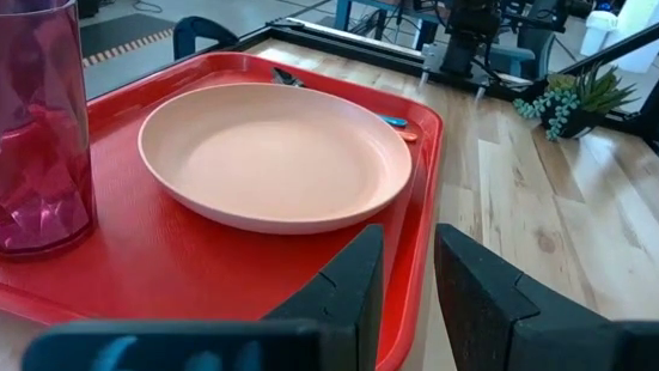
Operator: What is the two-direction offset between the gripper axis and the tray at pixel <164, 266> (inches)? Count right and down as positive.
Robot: -6.4, 3.8
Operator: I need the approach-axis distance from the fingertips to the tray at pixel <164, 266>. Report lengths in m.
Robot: 0.136
